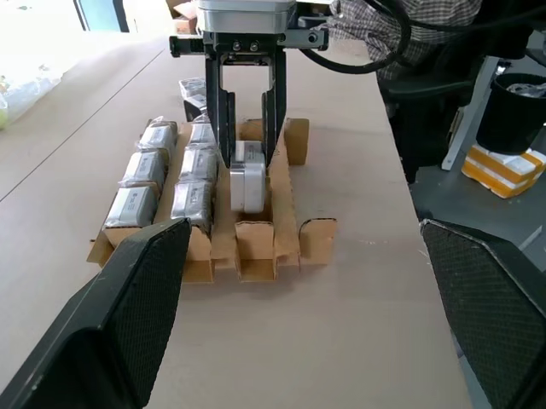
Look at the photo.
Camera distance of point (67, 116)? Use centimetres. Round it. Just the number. 44
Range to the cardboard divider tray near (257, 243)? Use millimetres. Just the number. 227
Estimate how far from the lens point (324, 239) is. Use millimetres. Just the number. 228
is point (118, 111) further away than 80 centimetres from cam No
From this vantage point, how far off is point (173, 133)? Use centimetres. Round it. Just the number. 33
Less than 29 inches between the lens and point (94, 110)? Yes
